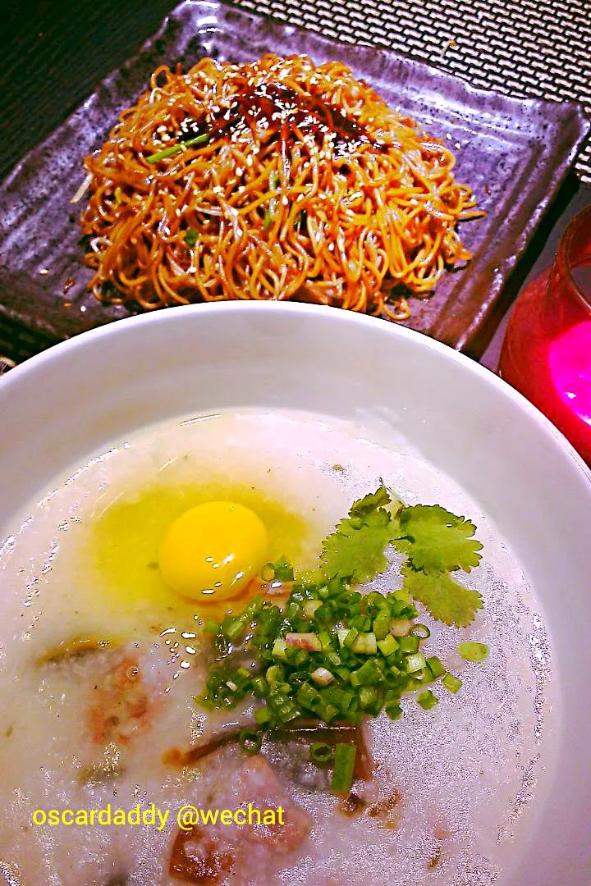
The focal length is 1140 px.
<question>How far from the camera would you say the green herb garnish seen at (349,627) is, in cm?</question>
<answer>About 35 centimetres from the camera.</answer>
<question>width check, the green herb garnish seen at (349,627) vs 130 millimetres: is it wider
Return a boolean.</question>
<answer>false</answer>
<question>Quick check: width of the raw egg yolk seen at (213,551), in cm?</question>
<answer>I'd put it at 4 centimetres.</answer>
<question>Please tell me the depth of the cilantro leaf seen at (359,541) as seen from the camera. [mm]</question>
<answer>374 millimetres, roughly.</answer>
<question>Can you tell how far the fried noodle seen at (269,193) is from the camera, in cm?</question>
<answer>Roughly 54 centimetres from the viewpoint.</answer>
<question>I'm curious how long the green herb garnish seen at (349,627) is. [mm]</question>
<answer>About 98 millimetres, I think.</answer>
